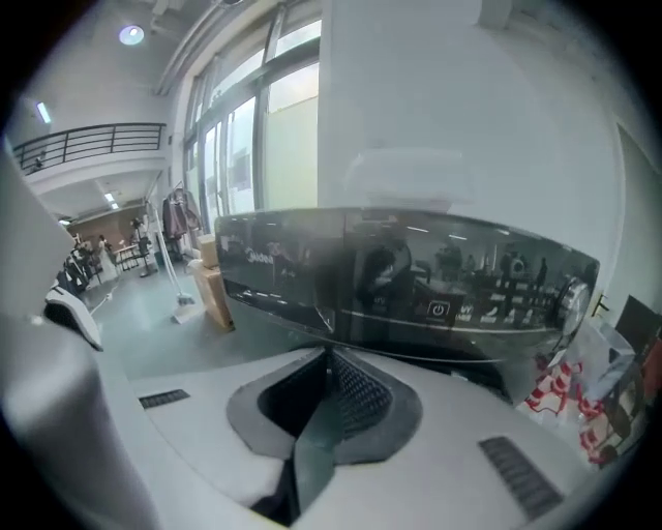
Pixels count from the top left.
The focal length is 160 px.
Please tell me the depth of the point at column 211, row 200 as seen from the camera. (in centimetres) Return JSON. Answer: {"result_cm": 205}
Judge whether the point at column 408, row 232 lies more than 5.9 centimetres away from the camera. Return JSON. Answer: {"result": true}
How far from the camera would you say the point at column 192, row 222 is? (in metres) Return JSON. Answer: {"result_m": 2.12}
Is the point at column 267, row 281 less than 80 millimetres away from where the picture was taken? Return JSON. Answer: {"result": false}
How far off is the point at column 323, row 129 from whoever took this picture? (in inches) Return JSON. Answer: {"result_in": 32}
